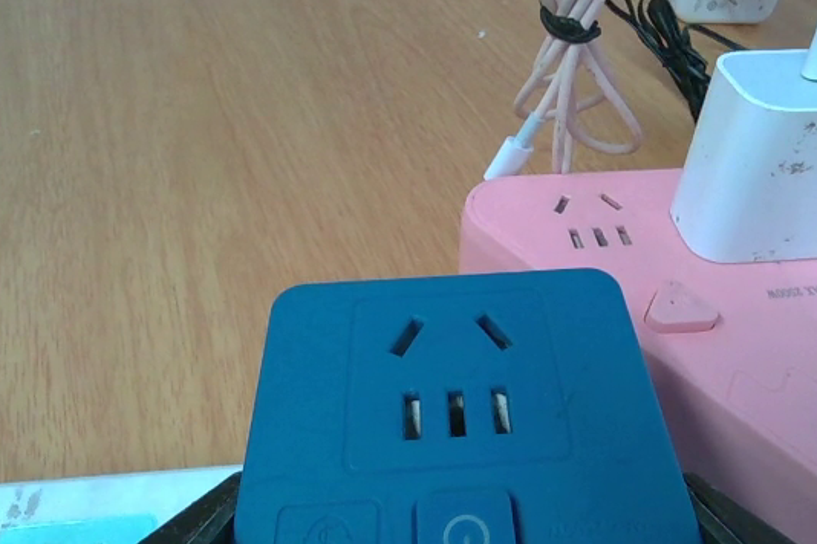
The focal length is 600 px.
From the camera's view, which side of the dark blue socket adapter should you push, left or right, to slide it toward the pink power strip? Answer: Left.
Held up as a printed transparency and seen from its reverse side, which side of the pink power strip would the dark blue socket adapter be on, right or left? Answer: Right.
Would the dark blue socket adapter need a longer hook than the pink power strip to pull it in to the camera? Answer: No.
